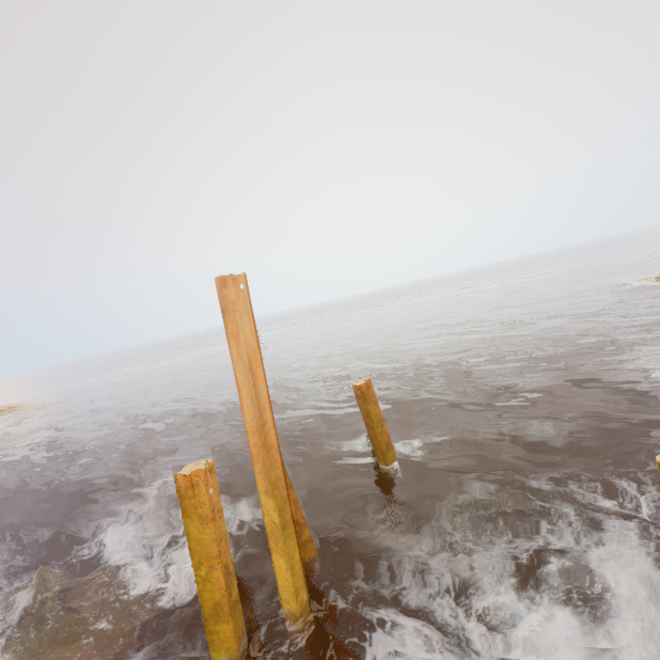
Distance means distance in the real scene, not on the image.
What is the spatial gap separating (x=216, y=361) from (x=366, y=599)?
5010cm

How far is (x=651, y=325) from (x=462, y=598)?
20909 millimetres

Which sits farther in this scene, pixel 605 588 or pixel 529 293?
pixel 529 293

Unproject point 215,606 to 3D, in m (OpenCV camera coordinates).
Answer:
(-1.55, 3.74, 4.60)

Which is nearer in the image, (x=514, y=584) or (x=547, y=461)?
(x=514, y=584)

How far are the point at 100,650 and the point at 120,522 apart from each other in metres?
5.90

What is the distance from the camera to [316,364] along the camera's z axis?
30453 mm

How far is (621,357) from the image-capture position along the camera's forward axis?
15.0 m

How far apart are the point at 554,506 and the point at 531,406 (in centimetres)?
570

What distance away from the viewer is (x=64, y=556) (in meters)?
9.74

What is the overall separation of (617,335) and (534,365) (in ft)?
19.5

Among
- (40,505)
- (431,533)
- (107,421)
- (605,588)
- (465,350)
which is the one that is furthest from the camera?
(107,421)

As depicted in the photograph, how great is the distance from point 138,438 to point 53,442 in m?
9.07

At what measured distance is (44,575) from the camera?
9111mm

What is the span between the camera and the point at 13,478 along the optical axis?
59.1 feet

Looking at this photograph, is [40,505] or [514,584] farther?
[40,505]

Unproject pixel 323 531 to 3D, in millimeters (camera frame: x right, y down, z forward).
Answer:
(-166, 4889, 8222)

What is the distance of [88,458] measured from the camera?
18.5 m

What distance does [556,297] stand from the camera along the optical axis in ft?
122

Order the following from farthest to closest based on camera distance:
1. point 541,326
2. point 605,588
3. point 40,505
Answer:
point 541,326
point 40,505
point 605,588

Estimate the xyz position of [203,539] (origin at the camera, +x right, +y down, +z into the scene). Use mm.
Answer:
(-1681, 2798, 4534)

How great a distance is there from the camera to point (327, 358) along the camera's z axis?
32477mm

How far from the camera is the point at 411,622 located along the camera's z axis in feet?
18.1
